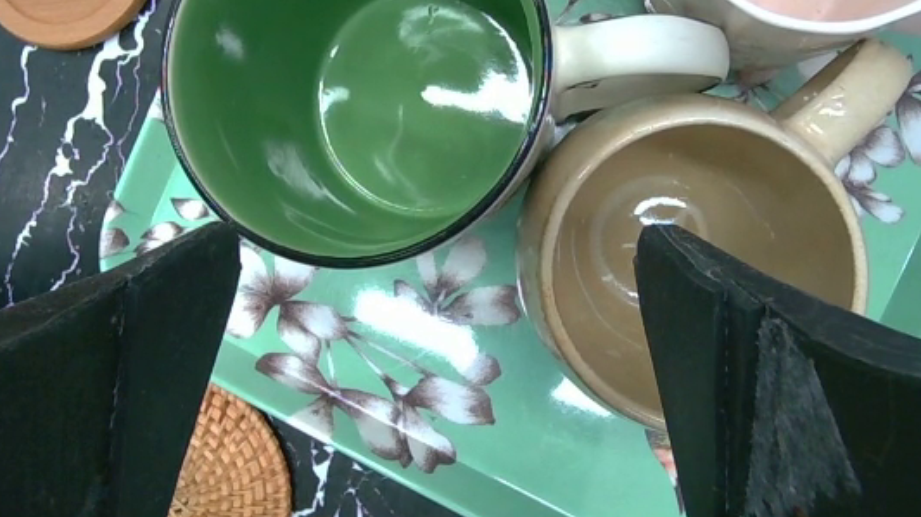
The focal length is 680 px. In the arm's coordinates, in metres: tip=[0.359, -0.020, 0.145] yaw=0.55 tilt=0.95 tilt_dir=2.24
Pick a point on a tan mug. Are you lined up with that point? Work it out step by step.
Tan mug: pixel (726, 170)
Where the gripper would land if lowered straight down: (447, 231)
Gap right in the image ~ 0.080 m
Gap up in the image ~ 0.018 m
Image right, in the arm's axes = (cos(yaw), sin(yaw)) = (cos(0.55), sin(0.55)) = (0.853, 0.523)
Image up, in the arm's axes = (-sin(yaw), cos(yaw)) = (-0.523, 0.853)
Move = gap right * image right + gap up * image up = 0.080 * (0.853, 0.523) + 0.018 * (-0.523, 0.853) = (0.059, 0.057) m
New position = tip + move = (0.359, -0.020) + (0.059, 0.057) = (0.418, 0.037) m
Distance to move = sqrt(0.059**2 + 0.057**2) = 0.082 m
Lined up (within 0.02 m)? 0.082 >= 0.02, so no
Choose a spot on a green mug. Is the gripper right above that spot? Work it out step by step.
Green mug: pixel (374, 75)
Where the gripper would land if lowered straight down: (447, 231)
Gap right in the image ~ -0.046 m
Gap up in the image ~ 0.057 m
Image right, in the arm's axes = (cos(yaw), sin(yaw)) = (cos(0.55), sin(0.55)) = (0.853, 0.523)
Image up, in the arm's axes = (-sin(yaw), cos(yaw)) = (-0.523, 0.853)
Move = gap right * image right + gap up * image up = -0.046 * (0.853, 0.523) + 0.057 * (-0.523, 0.853) = (-0.069, 0.025) m
New position = tip + move = (0.359, -0.020) + (-0.069, 0.025) = (0.290, 0.005) m
Distance to move = sqrt((-0.069)**2 + 0.025**2) = 0.073 m
Lined up (within 0.02 m)? 0.073 >= 0.02, so no
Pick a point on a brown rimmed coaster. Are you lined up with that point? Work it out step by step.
Brown rimmed coaster: pixel (232, 502)
Where the gripper would land if lowered straight down: (447, 231)
Gap right in the image ~ -0.111 m
Gap up in the image ~ -0.121 m
Image right, in the arm's axes = (cos(yaw), sin(yaw)) = (cos(0.55), sin(0.55)) = (0.853, 0.523)
Image up, in the arm's axes = (-sin(yaw), cos(yaw)) = (-0.523, 0.853)
Move = gap right * image right + gap up * image up = -0.111 * (0.853, 0.523) + (-0.121) * (-0.523, 0.853) = (-0.031, -0.161) m
New position = tip + move = (0.359, -0.020) + (-0.031, -0.161) = (0.328, -0.181) m
Distance to move = sqrt((-0.031)**2 + (-0.161)**2) = 0.164 m
Lined up (within 0.02 m)? 0.164 >= 0.02, so no
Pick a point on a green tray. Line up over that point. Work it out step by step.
Green tray: pixel (412, 363)
Where the gripper would land if lowered straight down: (447, 231)
Gap right in the image ~ -0.033 m
Gap up in the image ~ -0.060 m
Image right, in the arm's axes = (cos(yaw), sin(yaw)) = (cos(0.55), sin(0.55)) = (0.853, 0.523)
Image up, in the arm's axes = (-sin(yaw), cos(yaw)) = (-0.523, 0.853)
Move = gap right * image right + gap up * image up = -0.033 * (0.853, 0.523) + (-0.060) * (-0.523, 0.853) = (0.003, -0.068) m
New position = tip + move = (0.359, -0.020) + (0.003, -0.068) = (0.362, -0.088) m
Distance to move = sqrt(0.003**2 + (-0.068)**2) = 0.068 m
Lined up to begin with (within 0.02 m)? 0.068 >= 0.02, so no
